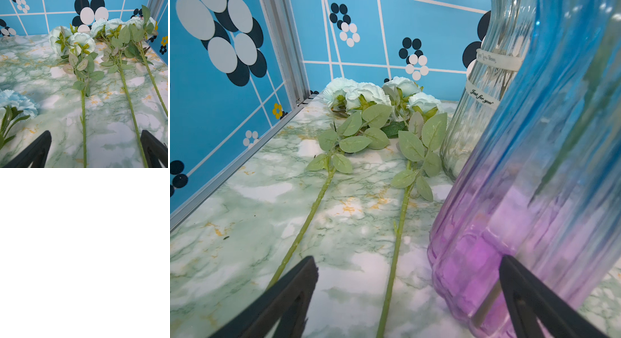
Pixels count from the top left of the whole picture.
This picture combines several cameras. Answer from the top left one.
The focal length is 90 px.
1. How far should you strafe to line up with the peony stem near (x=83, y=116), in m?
0.019 meters left
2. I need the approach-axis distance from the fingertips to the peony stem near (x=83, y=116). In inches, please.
Around 2.5 inches
